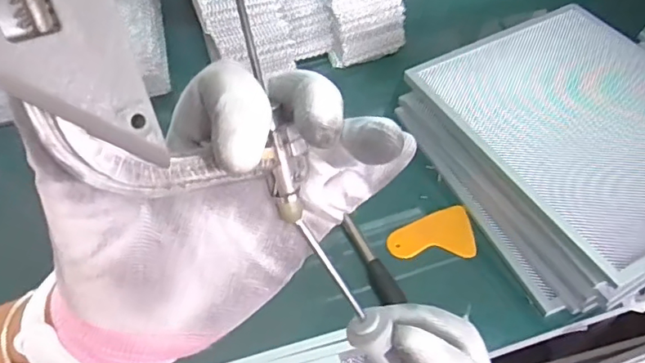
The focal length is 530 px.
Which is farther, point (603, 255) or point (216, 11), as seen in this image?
point (216, 11)

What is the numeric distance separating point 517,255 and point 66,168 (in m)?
0.524

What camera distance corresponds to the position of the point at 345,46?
78.8cm

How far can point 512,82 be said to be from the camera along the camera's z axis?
25.74 inches

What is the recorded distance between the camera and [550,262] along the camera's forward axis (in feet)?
1.808

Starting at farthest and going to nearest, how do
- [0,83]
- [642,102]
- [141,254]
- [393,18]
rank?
[393,18] → [642,102] → [141,254] → [0,83]

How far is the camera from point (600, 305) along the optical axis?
1.681 feet

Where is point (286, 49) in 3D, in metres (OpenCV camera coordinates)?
(-0.051, -0.187, 0.760)

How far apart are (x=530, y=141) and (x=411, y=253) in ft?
0.624

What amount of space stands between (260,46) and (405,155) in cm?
56.2

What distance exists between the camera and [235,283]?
22.8 cm

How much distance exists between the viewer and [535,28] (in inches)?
26.80

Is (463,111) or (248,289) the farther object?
(463,111)

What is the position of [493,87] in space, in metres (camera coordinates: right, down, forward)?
(0.210, -0.116, 0.650)

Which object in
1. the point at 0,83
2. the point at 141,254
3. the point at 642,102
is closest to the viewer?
the point at 0,83

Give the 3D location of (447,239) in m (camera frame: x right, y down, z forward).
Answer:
(0.144, 0.067, 0.607)

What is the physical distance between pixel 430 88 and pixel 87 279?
51.6cm

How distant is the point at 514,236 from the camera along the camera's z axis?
0.595 meters

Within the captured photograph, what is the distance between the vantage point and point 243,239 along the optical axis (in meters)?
0.222

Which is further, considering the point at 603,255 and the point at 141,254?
the point at 603,255

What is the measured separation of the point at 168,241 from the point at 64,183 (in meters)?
0.045

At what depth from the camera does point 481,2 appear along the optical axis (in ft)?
2.967

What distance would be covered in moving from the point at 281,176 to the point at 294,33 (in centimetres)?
61.3
